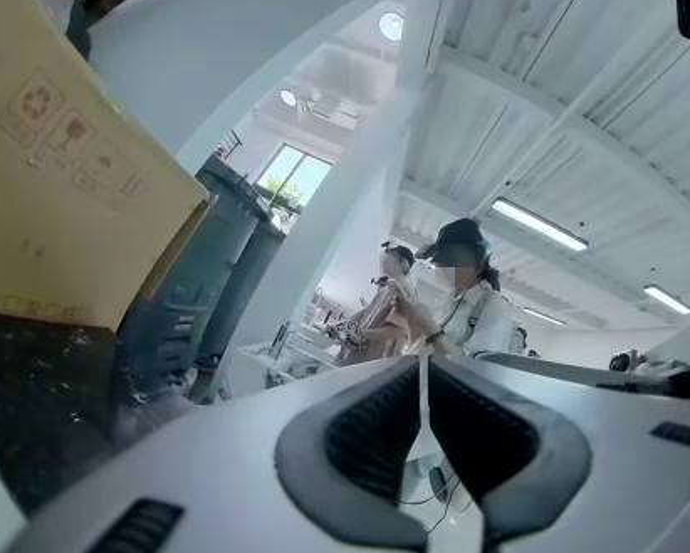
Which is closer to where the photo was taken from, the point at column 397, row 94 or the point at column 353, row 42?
The point at column 397, row 94 is closer to the camera.
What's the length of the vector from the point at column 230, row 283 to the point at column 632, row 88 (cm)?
They're about 281 cm apart.
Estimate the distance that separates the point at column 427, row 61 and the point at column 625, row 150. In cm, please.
Approximately 164 cm.
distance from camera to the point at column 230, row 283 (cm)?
Looks like 153 cm.
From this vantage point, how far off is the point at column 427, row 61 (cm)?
I'd say 124 cm.
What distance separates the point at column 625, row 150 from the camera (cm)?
95 cm or so.
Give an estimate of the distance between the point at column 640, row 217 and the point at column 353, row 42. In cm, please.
Approximately 519 cm.
